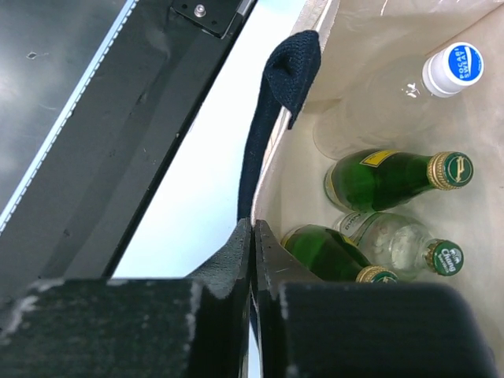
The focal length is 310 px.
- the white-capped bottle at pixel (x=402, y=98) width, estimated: 5.9 centimetres
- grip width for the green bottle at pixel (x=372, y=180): 4.9 centimetres
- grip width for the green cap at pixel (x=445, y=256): 2.7 centimetres
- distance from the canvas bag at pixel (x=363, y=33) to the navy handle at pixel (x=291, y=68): 12.5 centimetres
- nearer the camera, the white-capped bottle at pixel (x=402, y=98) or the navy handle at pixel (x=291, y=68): The navy handle
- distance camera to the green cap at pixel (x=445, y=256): 23.0 centimetres
